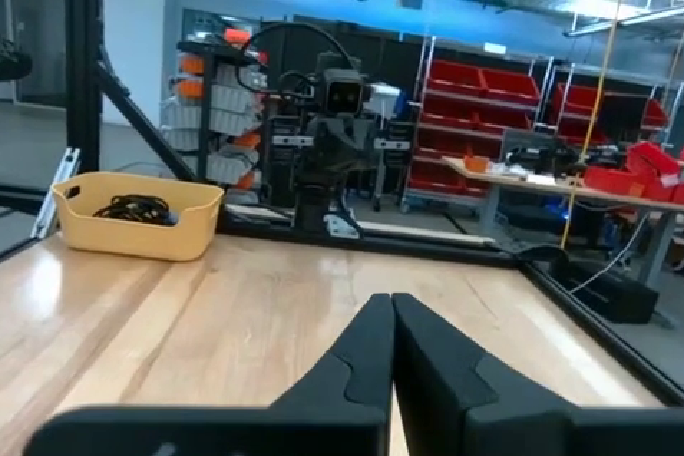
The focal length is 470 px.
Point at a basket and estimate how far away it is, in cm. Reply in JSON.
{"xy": [177, 243], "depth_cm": 58.7}
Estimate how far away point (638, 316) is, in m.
2.64
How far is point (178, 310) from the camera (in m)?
0.48
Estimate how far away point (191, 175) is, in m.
0.72
